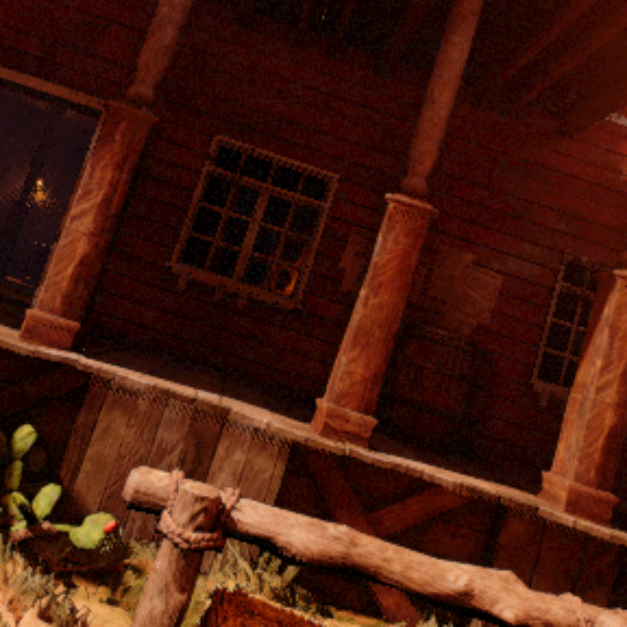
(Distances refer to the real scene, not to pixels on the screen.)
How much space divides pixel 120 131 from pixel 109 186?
373 mm

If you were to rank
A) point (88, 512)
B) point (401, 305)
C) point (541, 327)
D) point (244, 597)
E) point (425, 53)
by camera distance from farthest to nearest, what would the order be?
point (541, 327) > point (425, 53) > point (401, 305) > point (88, 512) > point (244, 597)

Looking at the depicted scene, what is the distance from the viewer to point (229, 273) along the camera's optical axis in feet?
62.8

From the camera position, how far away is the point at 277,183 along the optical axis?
7.56 metres

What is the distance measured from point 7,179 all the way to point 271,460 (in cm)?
1684

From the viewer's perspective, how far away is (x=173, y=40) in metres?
4.58

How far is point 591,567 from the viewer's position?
187 inches

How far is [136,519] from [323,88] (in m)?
5.00

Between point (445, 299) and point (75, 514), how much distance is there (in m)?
4.56

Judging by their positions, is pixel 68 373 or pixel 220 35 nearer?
pixel 68 373

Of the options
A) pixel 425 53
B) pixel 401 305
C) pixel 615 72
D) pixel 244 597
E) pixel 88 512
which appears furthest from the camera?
pixel 425 53

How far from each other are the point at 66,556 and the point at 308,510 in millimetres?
1526

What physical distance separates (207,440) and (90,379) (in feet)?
2.74

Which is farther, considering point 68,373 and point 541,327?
point 541,327

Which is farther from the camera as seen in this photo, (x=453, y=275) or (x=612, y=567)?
(x=453, y=275)

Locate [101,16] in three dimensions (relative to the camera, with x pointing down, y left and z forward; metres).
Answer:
(-3.24, 2.31, 7.14)

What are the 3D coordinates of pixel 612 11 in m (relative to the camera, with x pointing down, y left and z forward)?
(-2.48, -2.43, 5.55)

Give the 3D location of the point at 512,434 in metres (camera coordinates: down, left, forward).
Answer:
(1.22, -2.08, 7.65)

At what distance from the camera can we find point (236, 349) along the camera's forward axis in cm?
729

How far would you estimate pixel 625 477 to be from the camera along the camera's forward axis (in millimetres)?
7786

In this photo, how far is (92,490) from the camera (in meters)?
4.27

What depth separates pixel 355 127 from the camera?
748 cm

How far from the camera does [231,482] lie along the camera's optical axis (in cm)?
437
